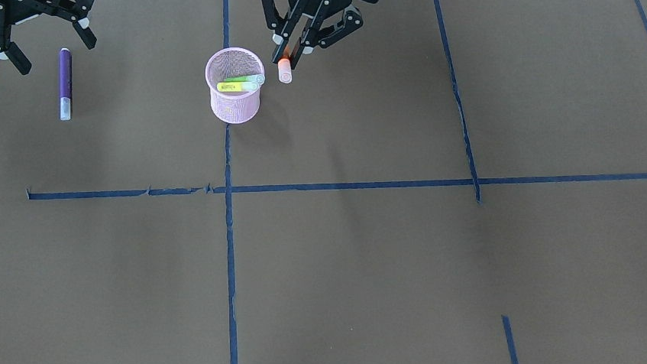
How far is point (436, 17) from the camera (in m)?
0.987
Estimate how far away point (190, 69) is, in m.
0.920
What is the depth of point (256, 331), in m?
0.749
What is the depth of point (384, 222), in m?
0.823
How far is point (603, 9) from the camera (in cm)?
101.5
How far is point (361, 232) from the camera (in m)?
0.814
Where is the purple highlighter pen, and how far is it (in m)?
(66, 73), 0.896 m
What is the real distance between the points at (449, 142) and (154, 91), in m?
0.505
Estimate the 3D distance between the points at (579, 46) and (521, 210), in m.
0.355
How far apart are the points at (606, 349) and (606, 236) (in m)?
0.171
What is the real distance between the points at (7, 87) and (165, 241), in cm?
37.8
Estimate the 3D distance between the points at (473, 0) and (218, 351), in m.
0.775
